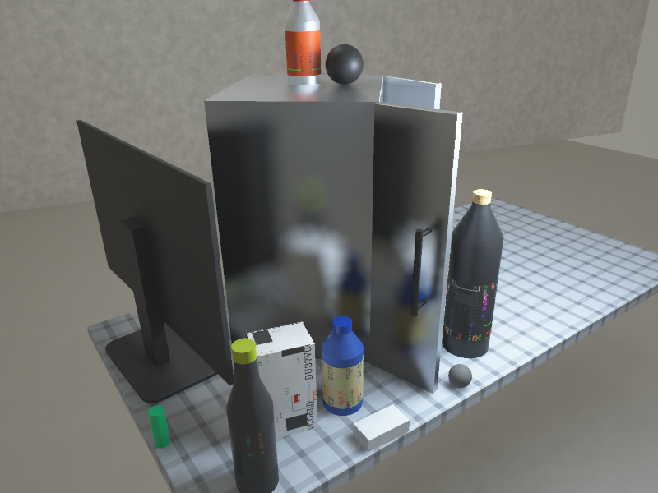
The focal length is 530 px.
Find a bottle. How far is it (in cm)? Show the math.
Location: (251, 424)
Opposite edges: (228, 418), (273, 414)
Size in pixels = sqrt((273 - 228)^2 + (418 - 414)^2) = 45 px
True size: about 5.7 cm
Depth = focal length * true size / size in pixels = 530 * 5.7 / 45 = 67.1 cm
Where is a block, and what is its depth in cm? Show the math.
Location: (381, 427)
Opposite edges: (357, 439), (404, 415)
Size in pixels = sqrt((404 - 357)^2 + (439 - 415)^2) = 53 px
True size: about 8.2 cm
Depth = focal length * true size / size in pixels = 530 * 8.2 / 53 = 82.0 cm
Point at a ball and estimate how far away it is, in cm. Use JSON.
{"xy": [460, 375], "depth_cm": 90.1}
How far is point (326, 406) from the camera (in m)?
0.88
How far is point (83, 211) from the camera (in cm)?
372.5
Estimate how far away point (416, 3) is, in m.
4.20
